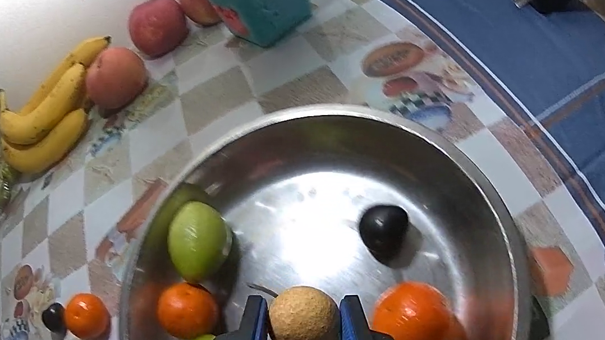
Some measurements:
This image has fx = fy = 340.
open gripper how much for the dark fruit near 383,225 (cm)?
roughly 2.6 cm
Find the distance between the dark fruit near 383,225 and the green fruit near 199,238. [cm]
roughly 10.7 cm
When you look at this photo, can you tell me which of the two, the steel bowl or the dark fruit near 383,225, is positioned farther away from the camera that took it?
the steel bowl
